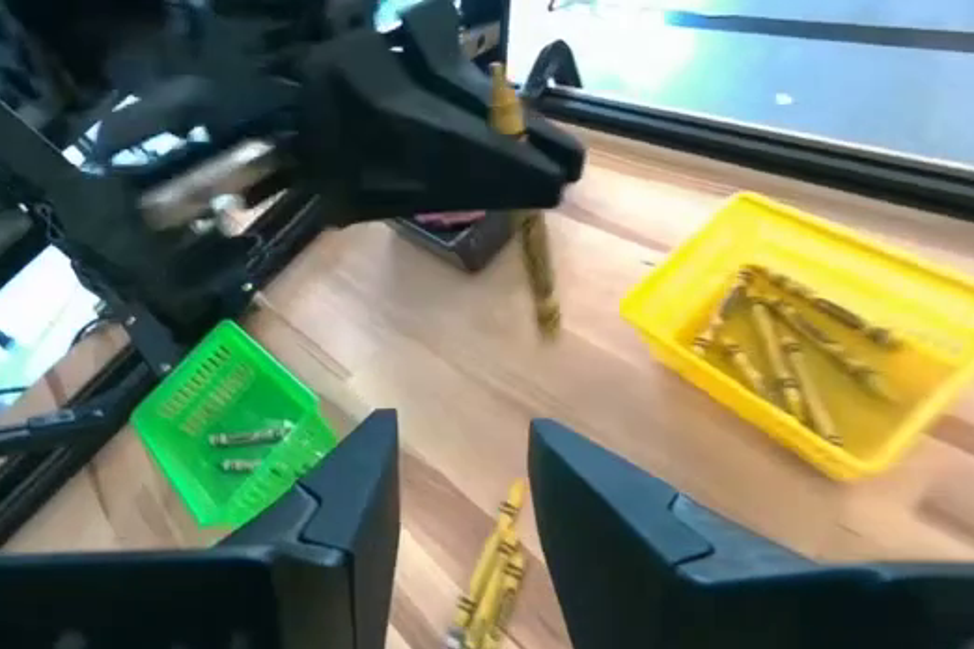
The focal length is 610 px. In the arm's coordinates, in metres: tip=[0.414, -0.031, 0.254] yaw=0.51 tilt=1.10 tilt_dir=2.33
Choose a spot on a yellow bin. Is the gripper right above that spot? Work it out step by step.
Yellow bin: pixel (943, 308)
Going straight down, the gripper lands: below the image
Error right in the image ≈ 0.170 m
Error up in the image ≈ 0.148 m
Image right, in the arm's axes = (cos(yaw), sin(yaw)) = (cos(0.51), sin(0.51)) = (0.873, 0.488)
Image up, in the arm's axes = (-sin(yaw), cos(yaw)) = (-0.488, 0.873)
Move = error right * image right + error up * image up = 0.170 * (0.873, 0.488) + 0.148 * (-0.488, 0.873) = (0.076, 0.212) m
Target = tip + move = (0.414, -0.031) + (0.076, 0.212) = (0.490, 0.181) m
Distance to move = sqrt(0.076^2 + 0.212^2) = 0.225 m
Lined up (within 0.02 m)? 0.225 >= 0.02, so no
